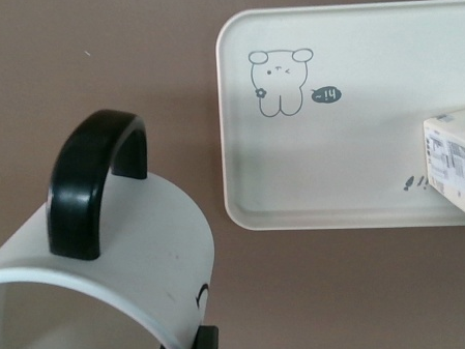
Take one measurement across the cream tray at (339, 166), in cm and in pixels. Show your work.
True span: about 22.4 cm
Opposite edges: (379, 4), (392, 226)
Span in the image = sqrt((392 - 379)^2 + (226 - 4)^2) = 222 px
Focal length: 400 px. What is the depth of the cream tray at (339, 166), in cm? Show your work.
Distance from the camera = focal length * true span / span in the image = 400 * 22.4 / 222 = 40.4 cm
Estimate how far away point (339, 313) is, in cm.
49.1
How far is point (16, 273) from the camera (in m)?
0.120
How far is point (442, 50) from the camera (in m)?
0.365
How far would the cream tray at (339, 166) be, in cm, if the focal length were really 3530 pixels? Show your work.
Distance from the camera = focal length * true span / span in the image = 3530 * 22.4 / 222 = 356.2 cm
